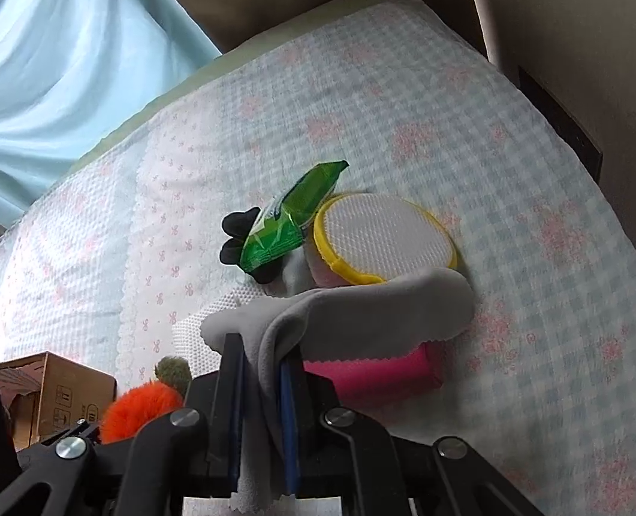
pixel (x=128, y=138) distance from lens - 66.8 centimeters
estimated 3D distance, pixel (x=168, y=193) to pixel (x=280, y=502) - 43.1 centimeters
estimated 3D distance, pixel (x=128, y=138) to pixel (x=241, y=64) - 28.9 centimeters
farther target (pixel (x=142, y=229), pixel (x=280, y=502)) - Pixel (x=142, y=229)
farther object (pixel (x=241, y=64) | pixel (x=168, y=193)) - Pixel (x=241, y=64)
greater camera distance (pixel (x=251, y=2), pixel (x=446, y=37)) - Pixel (x=251, y=2)
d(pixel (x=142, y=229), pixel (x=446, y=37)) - 50.7 centimeters
